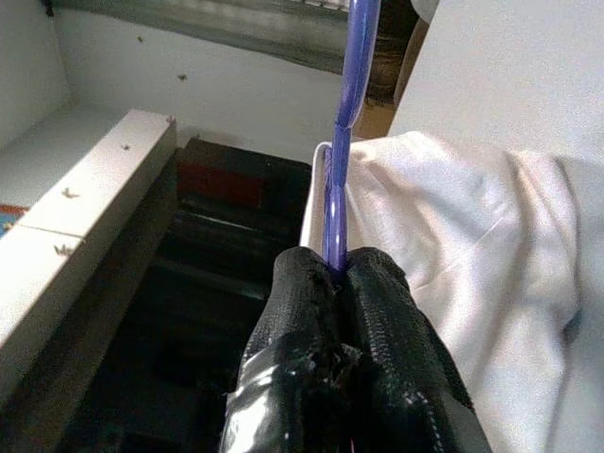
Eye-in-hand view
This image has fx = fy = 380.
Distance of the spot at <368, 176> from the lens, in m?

0.218 metres.

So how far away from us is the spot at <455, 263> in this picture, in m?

0.210 metres.

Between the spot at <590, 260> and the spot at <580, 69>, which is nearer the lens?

The spot at <590, 260>.

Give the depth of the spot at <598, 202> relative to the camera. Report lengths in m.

0.188 metres.

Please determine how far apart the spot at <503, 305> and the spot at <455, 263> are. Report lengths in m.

0.032 metres.

